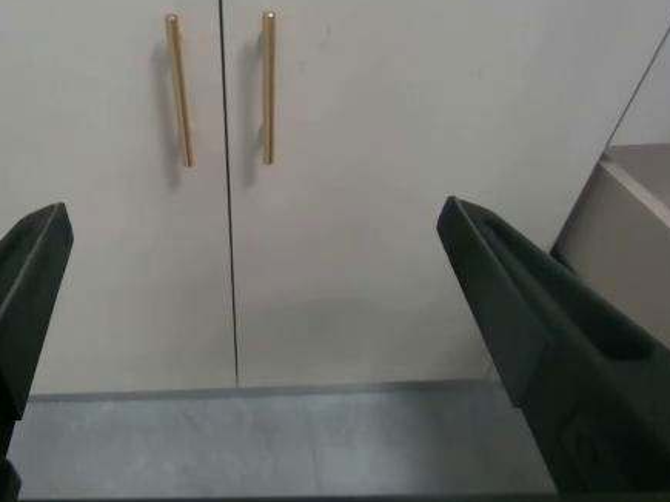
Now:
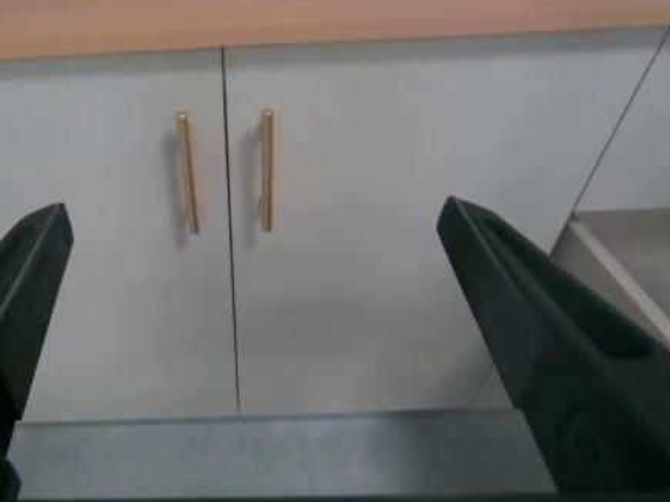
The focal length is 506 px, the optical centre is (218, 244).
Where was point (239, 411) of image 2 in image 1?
[238, 383]
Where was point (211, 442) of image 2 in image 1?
[208, 418]
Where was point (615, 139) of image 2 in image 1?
[659, 56]
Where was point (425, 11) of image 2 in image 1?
out of view
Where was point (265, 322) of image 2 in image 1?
[266, 278]
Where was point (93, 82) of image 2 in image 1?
out of view
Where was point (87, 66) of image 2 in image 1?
out of view
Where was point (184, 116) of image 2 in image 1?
[173, 19]
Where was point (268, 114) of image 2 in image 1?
[270, 17]
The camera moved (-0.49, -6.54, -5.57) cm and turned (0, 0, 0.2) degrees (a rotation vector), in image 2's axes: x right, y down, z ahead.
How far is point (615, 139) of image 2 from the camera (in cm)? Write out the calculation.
Match in image 1: (659, 56)
Lens distortion: too large to triangulate
Estimated depth ≈ 50.5 cm
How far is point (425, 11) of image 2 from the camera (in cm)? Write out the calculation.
Match in image 1: out of view, so can't triangulate
Estimated depth ≈ 42.5 cm
